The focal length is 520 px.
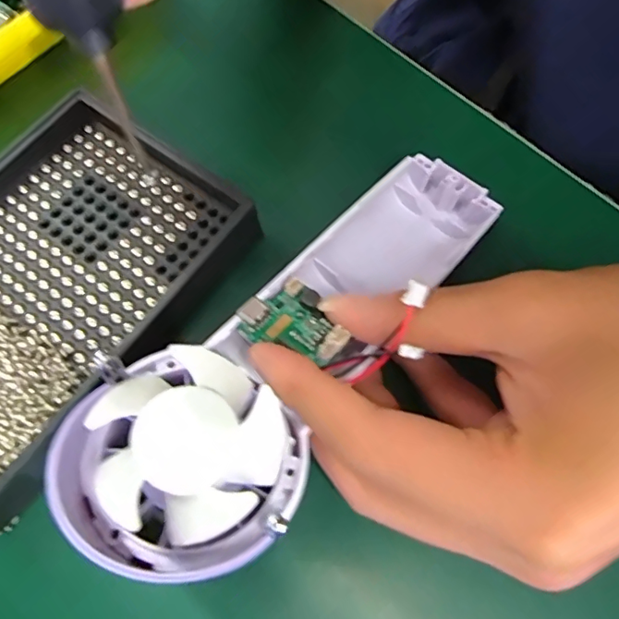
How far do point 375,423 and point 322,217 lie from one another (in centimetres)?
12.3

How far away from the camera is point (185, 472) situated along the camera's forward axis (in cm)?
12.8

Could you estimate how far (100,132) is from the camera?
0.209 meters

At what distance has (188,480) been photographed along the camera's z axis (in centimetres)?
12.7

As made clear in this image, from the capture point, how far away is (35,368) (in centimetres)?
17.3

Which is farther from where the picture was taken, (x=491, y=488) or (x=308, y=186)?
(x=308, y=186)

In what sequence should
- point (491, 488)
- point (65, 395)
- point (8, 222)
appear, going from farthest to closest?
point (8, 222) → point (65, 395) → point (491, 488)

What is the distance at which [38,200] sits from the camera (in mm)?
199

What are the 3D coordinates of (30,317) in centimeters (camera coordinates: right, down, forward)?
(-9.8, 0.3, 18.1)

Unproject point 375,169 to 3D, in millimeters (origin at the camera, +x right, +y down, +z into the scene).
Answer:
(31, -65, 241)

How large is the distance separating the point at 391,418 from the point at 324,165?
14.1 cm

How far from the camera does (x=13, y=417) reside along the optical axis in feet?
0.547

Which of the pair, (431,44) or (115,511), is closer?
(115,511)

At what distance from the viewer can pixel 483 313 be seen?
0.457 ft

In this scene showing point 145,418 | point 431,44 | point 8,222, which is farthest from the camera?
point 431,44

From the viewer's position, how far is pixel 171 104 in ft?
0.692

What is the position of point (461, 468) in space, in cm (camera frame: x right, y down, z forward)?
(3.3, 3.5, 11.5)

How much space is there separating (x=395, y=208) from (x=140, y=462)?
13.6 cm

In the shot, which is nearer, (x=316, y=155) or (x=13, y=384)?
(x=13, y=384)

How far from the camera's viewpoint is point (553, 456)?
11.1 centimetres

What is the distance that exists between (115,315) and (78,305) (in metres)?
0.014

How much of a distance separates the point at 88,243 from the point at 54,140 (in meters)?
0.048
